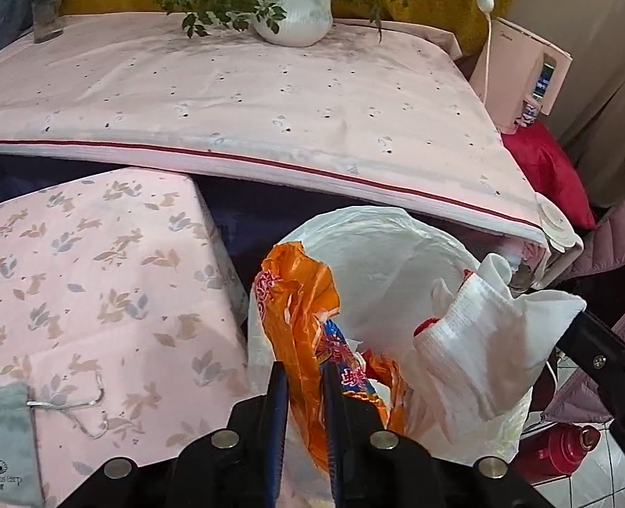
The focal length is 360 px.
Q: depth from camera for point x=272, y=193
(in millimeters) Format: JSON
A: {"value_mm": 407}
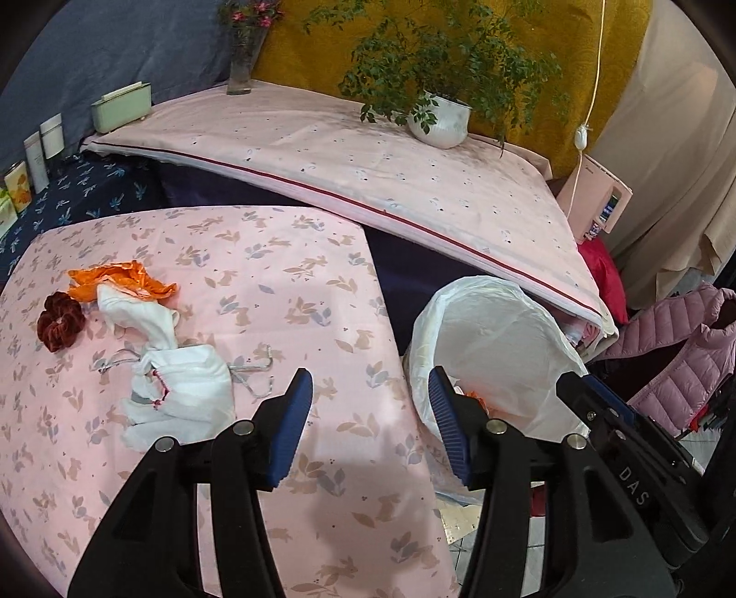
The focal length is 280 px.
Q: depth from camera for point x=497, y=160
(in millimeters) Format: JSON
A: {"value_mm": 726}
